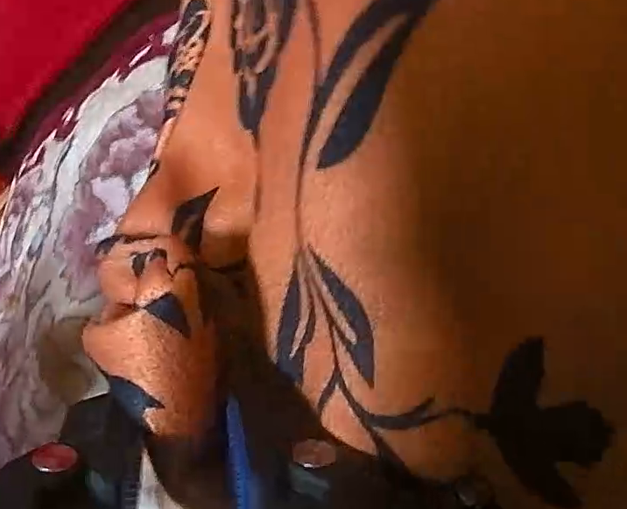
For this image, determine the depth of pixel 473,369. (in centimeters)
7.3 cm.
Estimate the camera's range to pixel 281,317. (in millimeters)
103 mm.
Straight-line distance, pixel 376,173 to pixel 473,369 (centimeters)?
3.1 cm.
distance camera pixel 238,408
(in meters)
0.091 m.
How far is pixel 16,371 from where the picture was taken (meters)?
0.245 m.
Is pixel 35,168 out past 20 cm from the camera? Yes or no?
Yes.
